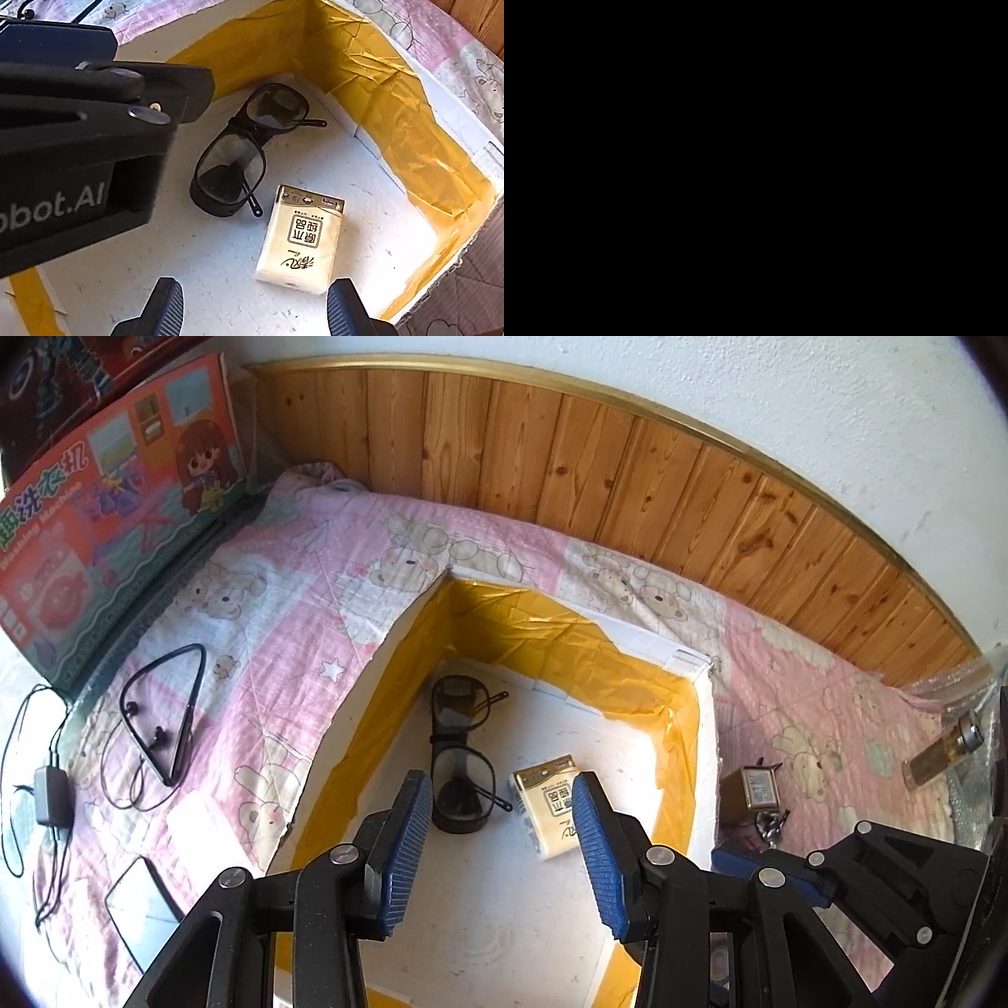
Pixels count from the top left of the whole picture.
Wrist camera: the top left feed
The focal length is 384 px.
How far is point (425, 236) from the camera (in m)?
0.31
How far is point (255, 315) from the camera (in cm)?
27.5
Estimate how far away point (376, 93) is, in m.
0.29
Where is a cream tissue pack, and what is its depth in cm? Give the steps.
Position in the image: (301, 243)
Opposite edges: (290, 288), (314, 192)
Apparent span = √((314 − 290)² + (288 − 192)²) = 99 px
Actual span ≈ 7.6 cm
Depth = focal length × actual span ÷ apparent span = 384 × 7.6 ÷ 99 = 29.5 cm
